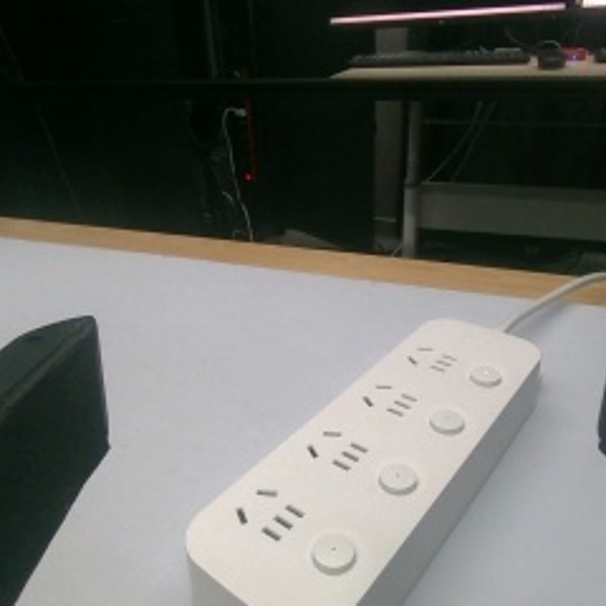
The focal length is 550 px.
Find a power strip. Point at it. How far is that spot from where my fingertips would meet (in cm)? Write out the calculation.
Where the fingertips would meet: at (333, 334), depth ≈ 11.2 cm
Power strip: at (374, 465), depth ≈ 21.9 cm
Forward = object depth - fingertip depth = 21.9 - 11.2 = 10.7 cm
Right of the fingertips ≈ 2.5 cm
Down from the fingertips ≈ 5.9 cm
Straight-line distance = √(forward² + right² + down²) = √(10.7² + 2.5² + 5.9²) = 12.5 cm
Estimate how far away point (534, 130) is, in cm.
192.1
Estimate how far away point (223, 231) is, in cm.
202.3
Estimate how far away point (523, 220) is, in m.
1.706
